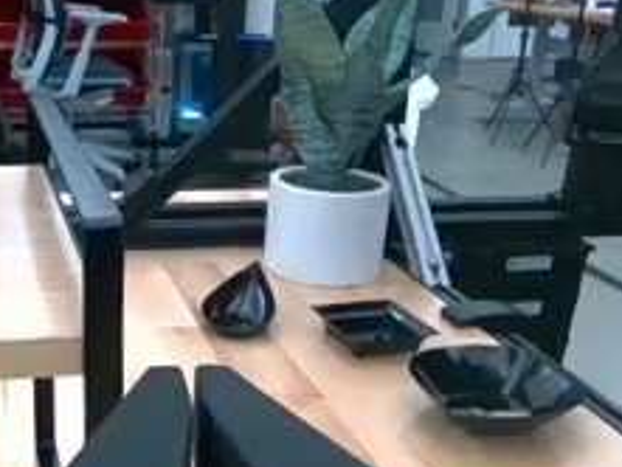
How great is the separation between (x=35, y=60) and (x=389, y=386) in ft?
10.338

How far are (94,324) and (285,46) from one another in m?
0.488

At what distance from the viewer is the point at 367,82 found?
69.0 centimetres

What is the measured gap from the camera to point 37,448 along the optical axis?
46.0 centimetres

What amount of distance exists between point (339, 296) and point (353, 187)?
3.50 inches

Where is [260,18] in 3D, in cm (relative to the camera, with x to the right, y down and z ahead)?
(-21.1, -84.2, 362.9)

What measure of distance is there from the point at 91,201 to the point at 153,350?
352 mm

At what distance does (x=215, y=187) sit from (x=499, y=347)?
344mm

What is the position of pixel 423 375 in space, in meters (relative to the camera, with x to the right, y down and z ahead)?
(0.060, 0.080, 0.535)

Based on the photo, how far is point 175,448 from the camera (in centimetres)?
8.0

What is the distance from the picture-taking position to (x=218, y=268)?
29.00 inches

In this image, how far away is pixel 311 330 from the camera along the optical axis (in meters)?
0.637

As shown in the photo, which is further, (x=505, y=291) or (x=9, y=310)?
(x=505, y=291)

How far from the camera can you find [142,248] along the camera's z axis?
76.2 cm

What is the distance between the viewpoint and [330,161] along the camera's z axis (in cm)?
71.1

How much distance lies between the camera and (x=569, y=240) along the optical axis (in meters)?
0.902

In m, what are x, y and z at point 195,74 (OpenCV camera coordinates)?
(-0.460, -0.624, 3.587)

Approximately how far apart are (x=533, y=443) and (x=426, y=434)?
5.7 centimetres

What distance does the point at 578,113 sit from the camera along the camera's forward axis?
893 mm
